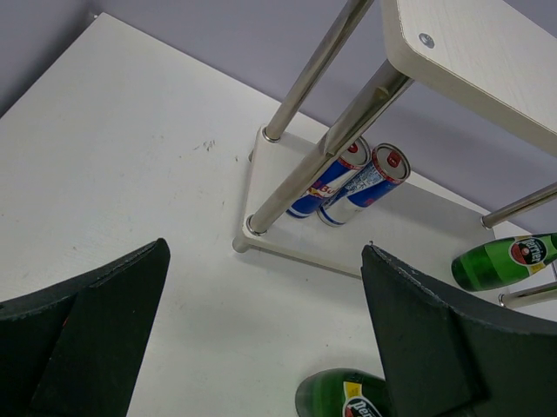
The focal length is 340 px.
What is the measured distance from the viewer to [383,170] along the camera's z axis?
0.394 m

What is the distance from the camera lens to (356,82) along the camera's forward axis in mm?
597

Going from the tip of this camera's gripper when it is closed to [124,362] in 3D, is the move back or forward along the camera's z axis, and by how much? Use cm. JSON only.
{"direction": "back", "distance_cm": 4.0}

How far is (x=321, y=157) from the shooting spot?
1.012 ft

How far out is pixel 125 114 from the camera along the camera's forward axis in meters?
0.494

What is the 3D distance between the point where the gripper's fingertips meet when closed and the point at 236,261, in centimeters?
32.7

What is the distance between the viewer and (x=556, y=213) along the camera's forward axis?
79.2cm

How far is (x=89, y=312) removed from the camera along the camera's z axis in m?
0.089

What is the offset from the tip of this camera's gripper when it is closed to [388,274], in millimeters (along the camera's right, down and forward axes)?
(43, 4, -35)

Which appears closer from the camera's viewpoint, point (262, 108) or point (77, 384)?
point (77, 384)

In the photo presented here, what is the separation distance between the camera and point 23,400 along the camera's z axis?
0.070 metres

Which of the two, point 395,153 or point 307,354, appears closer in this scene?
point 395,153

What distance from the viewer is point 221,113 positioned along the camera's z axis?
576 mm

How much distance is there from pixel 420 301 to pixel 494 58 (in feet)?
0.834

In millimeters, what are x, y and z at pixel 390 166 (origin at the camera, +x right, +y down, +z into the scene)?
(133, -52, 400)

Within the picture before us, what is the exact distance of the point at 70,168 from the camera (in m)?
0.426

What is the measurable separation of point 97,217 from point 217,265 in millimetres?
159

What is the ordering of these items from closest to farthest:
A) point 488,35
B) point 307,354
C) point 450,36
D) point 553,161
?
point 450,36, point 488,35, point 307,354, point 553,161

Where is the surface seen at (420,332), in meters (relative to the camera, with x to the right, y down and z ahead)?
(0.037, 0.032, 0.088)

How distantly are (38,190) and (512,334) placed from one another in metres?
0.472

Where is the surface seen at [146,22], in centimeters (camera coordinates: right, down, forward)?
(-22.0, -31.9, 56.9)

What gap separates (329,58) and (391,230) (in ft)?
0.908

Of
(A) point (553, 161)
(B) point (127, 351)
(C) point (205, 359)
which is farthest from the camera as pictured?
(A) point (553, 161)

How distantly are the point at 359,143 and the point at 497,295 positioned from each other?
0.408 meters

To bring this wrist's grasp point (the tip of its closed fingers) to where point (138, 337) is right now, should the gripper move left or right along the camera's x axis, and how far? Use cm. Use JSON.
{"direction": "left", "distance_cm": 4.3}

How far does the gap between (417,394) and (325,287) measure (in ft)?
1.405

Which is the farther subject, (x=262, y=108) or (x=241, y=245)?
(x=262, y=108)
